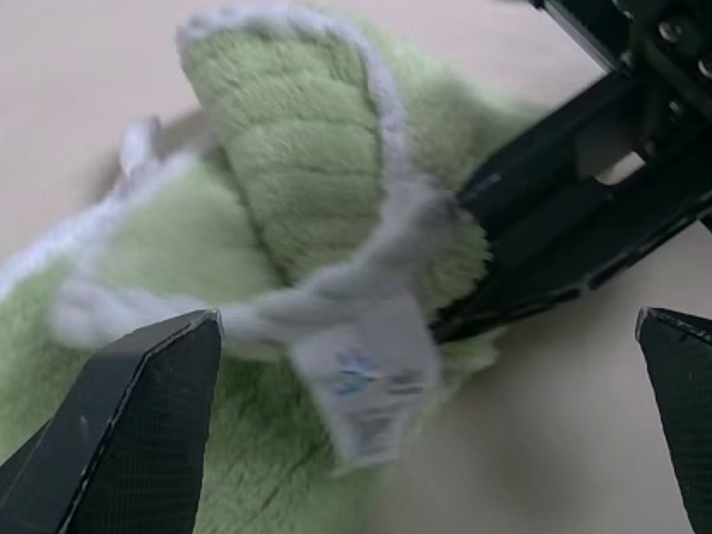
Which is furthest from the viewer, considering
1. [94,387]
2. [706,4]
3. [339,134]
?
[339,134]

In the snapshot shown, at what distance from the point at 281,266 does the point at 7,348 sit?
66 mm

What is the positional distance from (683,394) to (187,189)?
0.403 ft

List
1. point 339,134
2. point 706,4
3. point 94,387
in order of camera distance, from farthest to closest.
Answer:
1. point 339,134
2. point 706,4
3. point 94,387

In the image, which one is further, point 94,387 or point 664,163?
point 664,163

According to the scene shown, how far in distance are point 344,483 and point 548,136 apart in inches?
3.20

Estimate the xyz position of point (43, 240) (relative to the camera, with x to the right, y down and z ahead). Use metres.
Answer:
(-0.083, -0.007, 0.182)

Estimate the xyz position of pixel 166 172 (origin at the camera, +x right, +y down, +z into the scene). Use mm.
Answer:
(-49, -25, 177)

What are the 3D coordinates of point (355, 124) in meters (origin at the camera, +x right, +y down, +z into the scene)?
(0.000, -0.033, 0.158)

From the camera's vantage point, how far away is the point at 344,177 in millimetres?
154

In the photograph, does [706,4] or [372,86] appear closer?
[706,4]

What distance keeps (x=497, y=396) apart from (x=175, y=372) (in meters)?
0.092

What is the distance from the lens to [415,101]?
0.161 m

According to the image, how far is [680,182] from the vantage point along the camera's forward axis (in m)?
0.125

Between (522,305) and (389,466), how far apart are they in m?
0.044

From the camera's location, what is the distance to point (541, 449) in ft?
0.486

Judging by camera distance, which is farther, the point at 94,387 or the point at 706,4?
the point at 706,4

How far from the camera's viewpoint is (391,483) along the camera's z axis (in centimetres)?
14.0

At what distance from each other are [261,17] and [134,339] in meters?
0.105

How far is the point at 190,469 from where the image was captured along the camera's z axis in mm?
90

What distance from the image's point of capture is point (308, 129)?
159 millimetres

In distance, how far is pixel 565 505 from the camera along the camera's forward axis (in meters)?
0.140

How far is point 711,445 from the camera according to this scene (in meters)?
0.083
